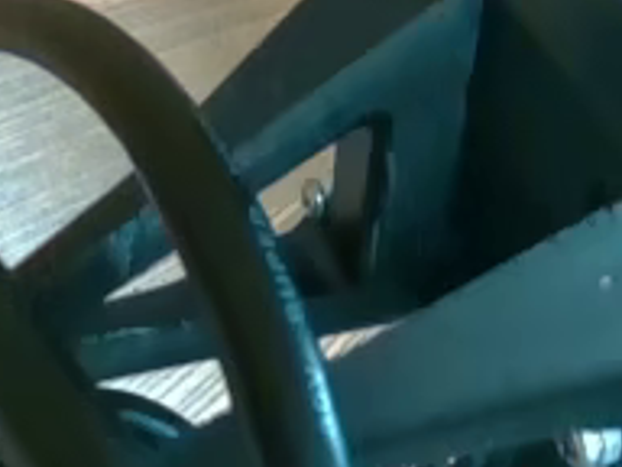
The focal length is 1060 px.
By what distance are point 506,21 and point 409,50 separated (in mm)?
12

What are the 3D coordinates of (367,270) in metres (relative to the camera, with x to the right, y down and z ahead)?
(0.009, 0.006, 0.161)

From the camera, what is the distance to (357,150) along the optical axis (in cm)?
14.6

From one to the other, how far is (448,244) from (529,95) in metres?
0.039

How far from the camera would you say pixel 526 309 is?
0.342 feet

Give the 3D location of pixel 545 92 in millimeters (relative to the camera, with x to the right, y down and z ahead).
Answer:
(28, -17, 127)

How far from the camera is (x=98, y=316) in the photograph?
0.143 meters

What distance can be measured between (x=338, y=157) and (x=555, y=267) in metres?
0.053

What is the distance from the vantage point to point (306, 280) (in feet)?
0.540

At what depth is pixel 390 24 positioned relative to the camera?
0.427ft

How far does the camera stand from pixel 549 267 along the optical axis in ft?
0.348

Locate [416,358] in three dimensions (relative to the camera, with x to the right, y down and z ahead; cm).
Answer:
(1.1, 1.3, 10.5)

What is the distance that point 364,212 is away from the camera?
15.3 centimetres

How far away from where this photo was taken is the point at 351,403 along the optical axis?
104 mm

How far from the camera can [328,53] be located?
13.1 centimetres
